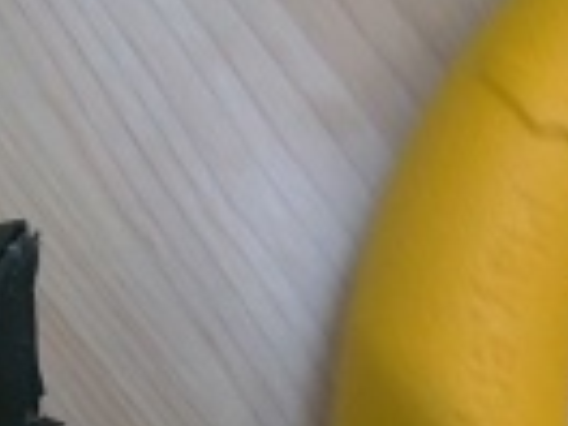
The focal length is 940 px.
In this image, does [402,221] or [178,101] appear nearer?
[402,221]

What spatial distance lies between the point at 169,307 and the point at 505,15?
0.083 m

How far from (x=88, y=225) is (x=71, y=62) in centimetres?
3.6

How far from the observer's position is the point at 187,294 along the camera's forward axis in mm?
183

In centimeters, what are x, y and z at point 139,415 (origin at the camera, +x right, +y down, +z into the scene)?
(-2.8, 3.8, 17.5)

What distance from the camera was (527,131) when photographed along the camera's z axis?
15.6cm

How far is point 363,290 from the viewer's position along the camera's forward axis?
0.528 feet

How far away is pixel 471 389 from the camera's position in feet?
0.477

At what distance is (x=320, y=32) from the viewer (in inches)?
7.96

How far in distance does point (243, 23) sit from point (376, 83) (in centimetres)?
3.1

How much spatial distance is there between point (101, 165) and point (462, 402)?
88 millimetres

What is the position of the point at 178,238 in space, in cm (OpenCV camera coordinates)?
(-2.1, 0.5, 18.6)

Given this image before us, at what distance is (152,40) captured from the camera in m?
0.199

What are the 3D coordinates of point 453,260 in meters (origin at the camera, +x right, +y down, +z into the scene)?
(0.027, 0.008, 0.152)

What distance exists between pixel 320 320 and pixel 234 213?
0.028 meters

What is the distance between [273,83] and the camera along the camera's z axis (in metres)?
0.197

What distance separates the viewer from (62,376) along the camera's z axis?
17.6 centimetres

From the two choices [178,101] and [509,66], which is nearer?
[509,66]

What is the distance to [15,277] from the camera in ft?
0.301
